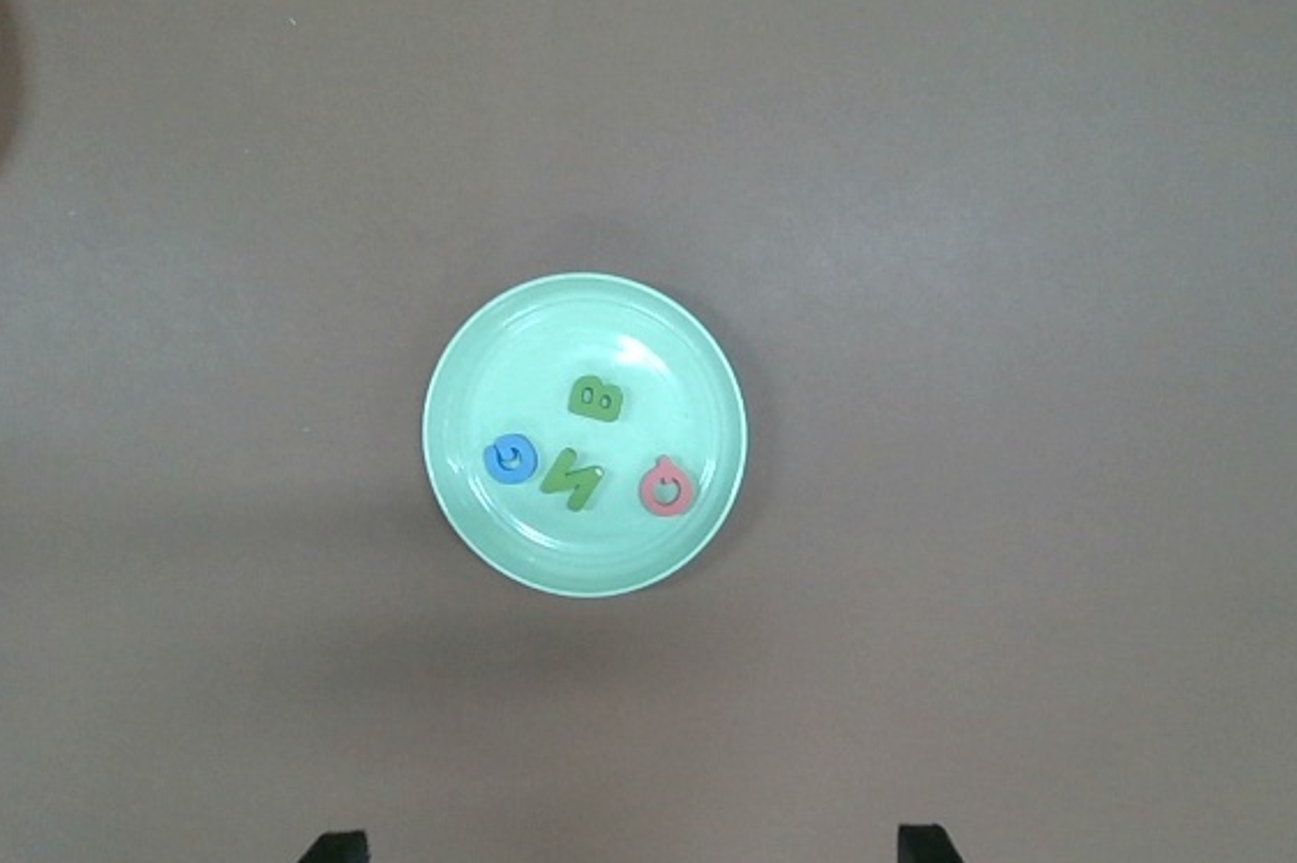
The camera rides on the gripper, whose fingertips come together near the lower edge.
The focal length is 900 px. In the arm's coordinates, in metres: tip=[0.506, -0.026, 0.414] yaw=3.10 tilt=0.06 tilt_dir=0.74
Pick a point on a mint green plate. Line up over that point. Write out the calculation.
Mint green plate: pixel (582, 423)
Where the gripper would land: (698, 509)
Gap right in the image: about -0.073 m
Gap up in the image: about 0.055 m
Image right, in the arm's axes = (cos(yaw), sin(yaw)) = (cos(3.10), sin(3.10)) = (-0.999, 0.042)
Image up, in the arm's axes = (-sin(yaw), cos(yaw)) = (-0.042, -0.999)
Move = gap right * image right + gap up * image up = -0.073 * (-0.999, 0.042) + 0.055 * (-0.042, -0.999) = (0.071, -0.058) m
Goal = tip + move = (0.506, -0.026) + (0.071, -0.058) = (0.577, -0.084) m
Length of the move = sqrt(0.071^2 + (-0.058)^2) = 0.092 m
Lined up to begin with (within 0.02 m)? 0.092 >= 0.02, so no
